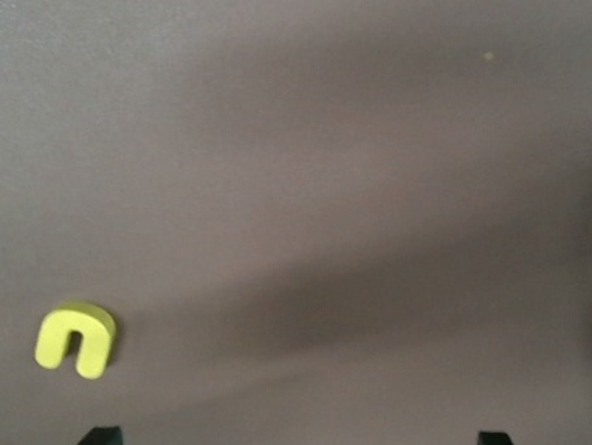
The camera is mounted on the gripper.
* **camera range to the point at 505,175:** 20cm
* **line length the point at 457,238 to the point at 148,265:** 11cm
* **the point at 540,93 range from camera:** 20cm
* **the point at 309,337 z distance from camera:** 22cm
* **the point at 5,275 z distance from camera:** 21cm
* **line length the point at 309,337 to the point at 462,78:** 11cm
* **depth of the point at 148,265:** 21cm
